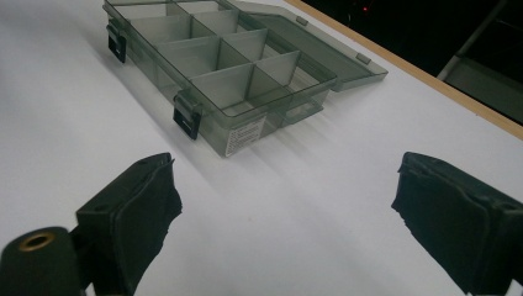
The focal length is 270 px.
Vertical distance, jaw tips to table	7.6cm
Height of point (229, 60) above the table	2.8cm
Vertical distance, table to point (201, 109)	3.3cm
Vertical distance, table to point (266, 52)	1.7cm
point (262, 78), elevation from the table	3.6cm
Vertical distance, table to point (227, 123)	3.8cm
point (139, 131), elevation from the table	0.0cm
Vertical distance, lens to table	15.8cm
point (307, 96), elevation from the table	3.6cm
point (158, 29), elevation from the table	3.0cm
